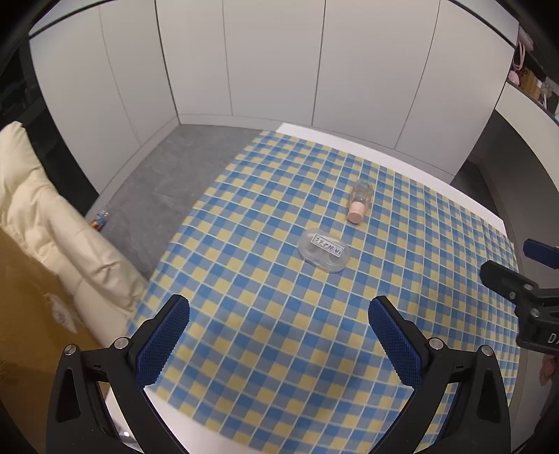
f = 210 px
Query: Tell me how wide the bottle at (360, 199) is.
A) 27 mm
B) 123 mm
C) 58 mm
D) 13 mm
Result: A
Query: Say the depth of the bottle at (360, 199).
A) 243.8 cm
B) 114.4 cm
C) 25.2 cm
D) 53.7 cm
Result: C
